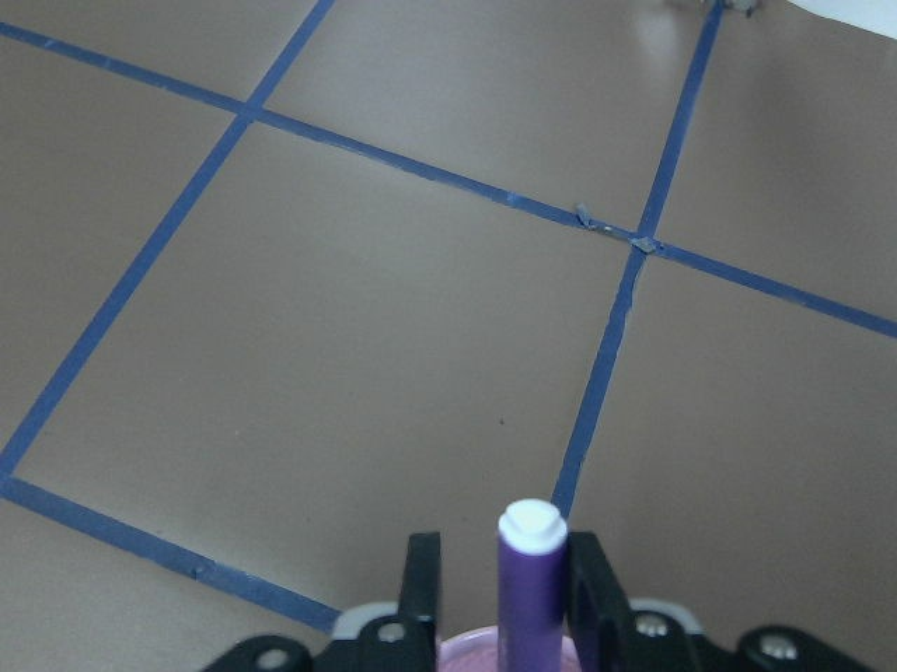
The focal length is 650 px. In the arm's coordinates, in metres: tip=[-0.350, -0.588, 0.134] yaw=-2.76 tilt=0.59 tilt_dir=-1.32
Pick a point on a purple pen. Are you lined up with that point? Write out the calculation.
Purple pen: pixel (531, 597)
Going straight down, the gripper lands at: (502, 571)
Gap right in the picture: about 0.005 m
Gap up in the picture: about -0.006 m
Picture right, in the arm's axes = (cos(yaw), sin(yaw)) = (cos(-2.76), sin(-2.76)) = (-0.928, -0.372)
Picture up, in the arm's axes = (-sin(yaw), cos(yaw)) = (0.372, -0.928)
Move = gap right * picture right + gap up * picture up = 0.005 * (-0.928, -0.372) + (-0.006) * (0.372, -0.928) = (-0.007, 0.004) m
Target = tip + move = (-0.350, -0.588) + (-0.007, 0.004) = (-0.357, -0.584) m
Length of the move = sqrt((-0.007)^2 + 0.004^2) = 0.008 m
Lined up (within 0.02 m)? 0.008 < 0.02, so yes
